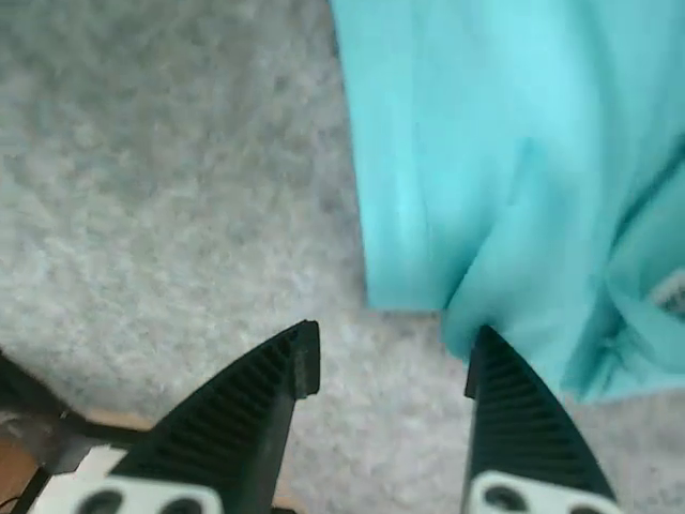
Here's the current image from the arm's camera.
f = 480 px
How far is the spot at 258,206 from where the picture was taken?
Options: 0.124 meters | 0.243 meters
0.124 meters
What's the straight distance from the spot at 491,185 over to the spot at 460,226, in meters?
0.013 meters
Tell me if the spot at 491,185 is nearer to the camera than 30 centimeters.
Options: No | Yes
Yes
